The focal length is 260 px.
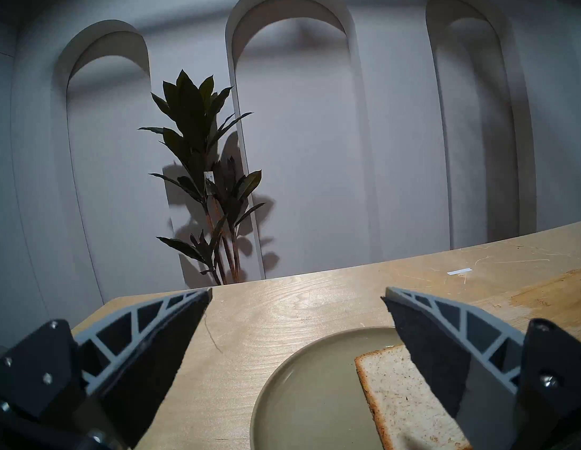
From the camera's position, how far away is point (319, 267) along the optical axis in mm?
1854

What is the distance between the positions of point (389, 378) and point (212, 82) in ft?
4.471

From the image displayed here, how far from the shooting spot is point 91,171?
170.3 cm

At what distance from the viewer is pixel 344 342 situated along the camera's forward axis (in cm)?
25.8

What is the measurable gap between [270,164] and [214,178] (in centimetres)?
44.5

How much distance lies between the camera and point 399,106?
59.10 inches

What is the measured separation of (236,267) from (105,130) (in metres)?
1.330

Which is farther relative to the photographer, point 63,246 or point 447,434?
point 63,246

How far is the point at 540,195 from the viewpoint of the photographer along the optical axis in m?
1.597

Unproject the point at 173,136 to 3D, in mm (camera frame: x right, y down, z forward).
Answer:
(-586, -438, 1252)

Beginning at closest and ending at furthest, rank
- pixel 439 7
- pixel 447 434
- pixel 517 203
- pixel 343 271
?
pixel 447 434 → pixel 343 271 → pixel 439 7 → pixel 517 203

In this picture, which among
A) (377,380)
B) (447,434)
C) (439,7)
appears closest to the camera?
(447,434)

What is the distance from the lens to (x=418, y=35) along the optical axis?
1.423 m

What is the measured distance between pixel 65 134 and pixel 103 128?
316 millimetres

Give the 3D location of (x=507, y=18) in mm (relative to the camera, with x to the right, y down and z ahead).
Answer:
(1619, -1549, 1385)

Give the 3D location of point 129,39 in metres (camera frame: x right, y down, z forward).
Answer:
(-1.140, -1.288, 1.549)

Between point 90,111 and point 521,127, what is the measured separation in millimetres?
3190

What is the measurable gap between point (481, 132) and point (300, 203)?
1484mm

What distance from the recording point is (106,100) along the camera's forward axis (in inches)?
63.80

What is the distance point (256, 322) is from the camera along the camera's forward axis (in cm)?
36.1

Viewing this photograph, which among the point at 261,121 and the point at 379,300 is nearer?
the point at 379,300

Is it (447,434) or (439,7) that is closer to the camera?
(447,434)

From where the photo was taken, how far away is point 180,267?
1.817 meters
